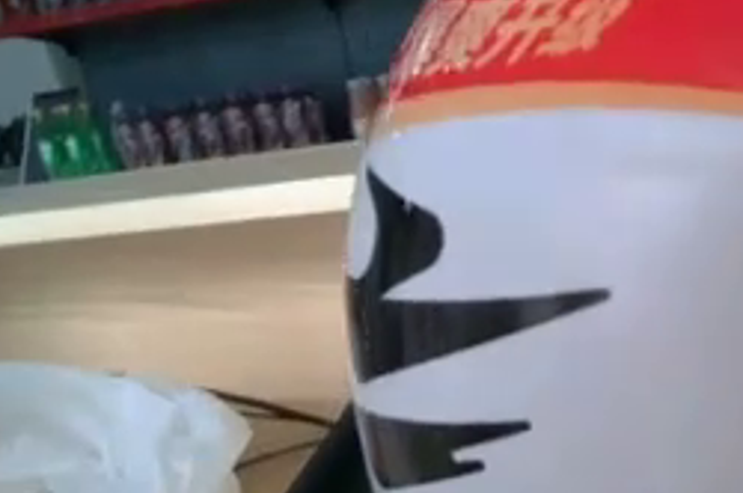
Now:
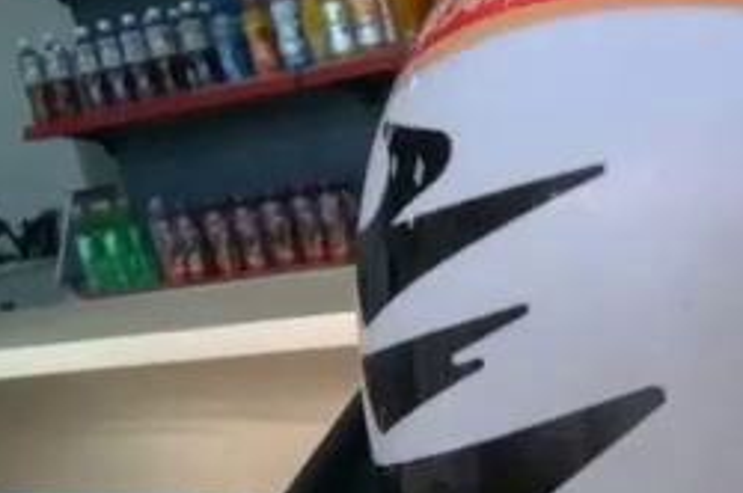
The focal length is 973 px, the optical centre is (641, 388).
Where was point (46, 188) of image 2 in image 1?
[16, 93]
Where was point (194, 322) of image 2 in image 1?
[82, 202]
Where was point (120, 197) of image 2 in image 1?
[81, 101]
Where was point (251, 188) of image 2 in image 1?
[212, 93]
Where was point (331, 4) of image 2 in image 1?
out of view
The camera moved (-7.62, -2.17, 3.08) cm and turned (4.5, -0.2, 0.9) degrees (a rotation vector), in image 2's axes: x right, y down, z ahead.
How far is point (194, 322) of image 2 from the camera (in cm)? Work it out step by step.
Same point in image 1: (82, 202)
Lens distortion: small
With the camera's turn undone = (82, 202) rotated by (-4.5, 0.2, -0.9) degrees = (91, 289)
Parallax in x = 91 - 194 = -103 px
Pixels from centre = 91 - 641 = -550 px
Depth = (focal length * move right - pixels from centre * move ahead) / parallax = (973 * (-7.62) - (-550) * 3.08) / (-103) = (-7414.26 - (-1694)) / (-103) = -5720.26 / (-103) = 55.5 cm
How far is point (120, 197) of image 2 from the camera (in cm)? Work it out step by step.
Same point in image 1: (81, 101)
Lens distortion: small
With the camera's turn undone = (81, 101) rotated by (-4.5, 0.2, -0.9) degrees = (93, 191)
Parallax in x = 93 - 120 = -27 px
Pixels from centre = 93 - 641 = -548 px
Depth = (focal length * move right - pixels from centre * move ahead) / parallax = (973 * (-7.62) - (-548) * 3.08) / (-27) = (-7414.26 - (-1687.84)) / (-27) = -5726.42 / (-27) = 212.1 cm
